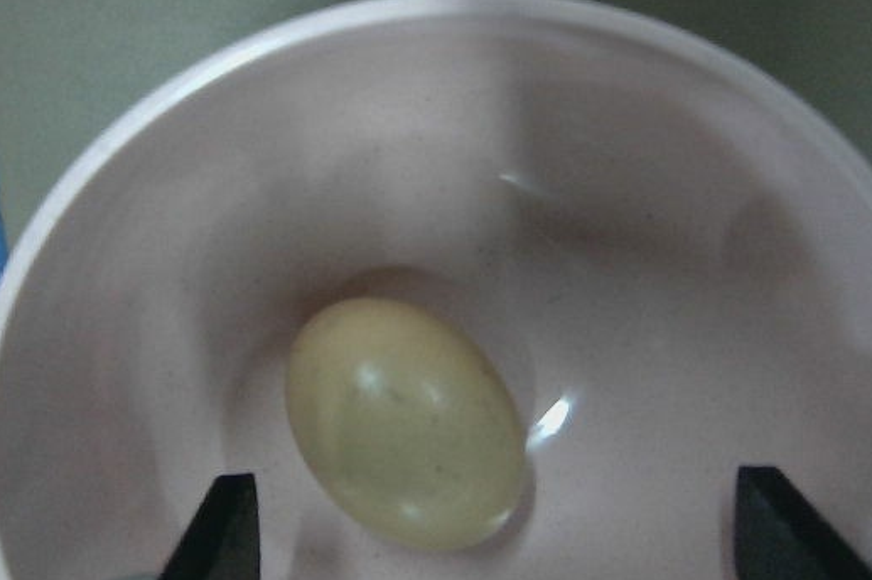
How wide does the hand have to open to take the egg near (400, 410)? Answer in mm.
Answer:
Approximately 57 mm
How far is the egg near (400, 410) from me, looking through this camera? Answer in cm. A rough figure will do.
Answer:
Approximately 15 cm
